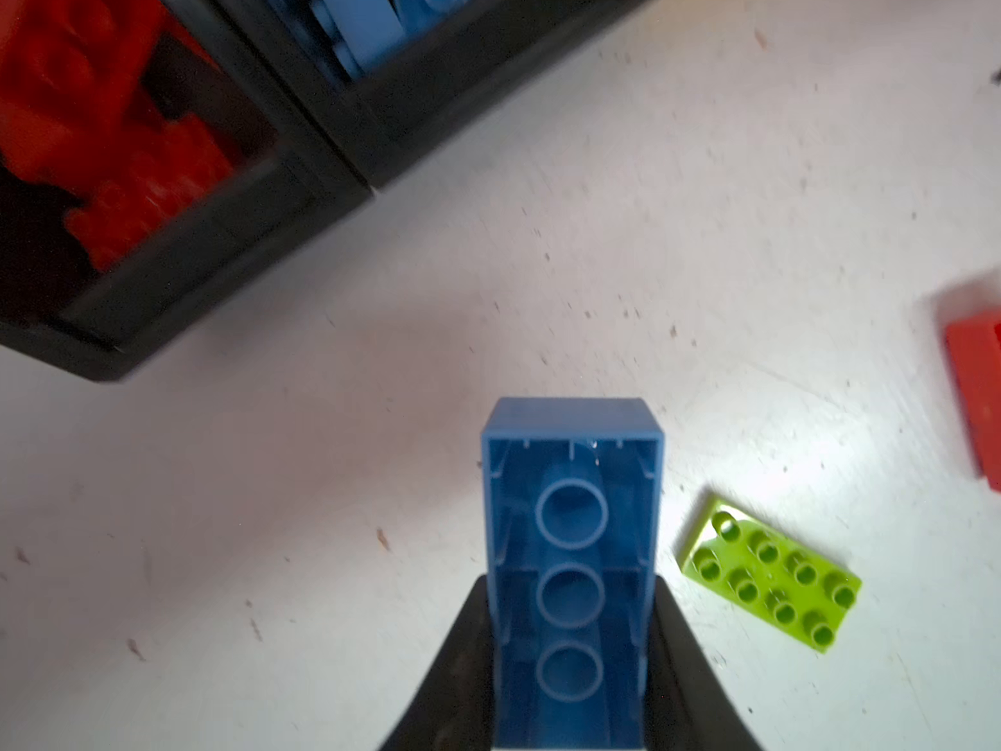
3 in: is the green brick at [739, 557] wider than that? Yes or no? No
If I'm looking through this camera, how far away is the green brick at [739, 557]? 16.9 cm
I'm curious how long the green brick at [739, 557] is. 6.4 cm
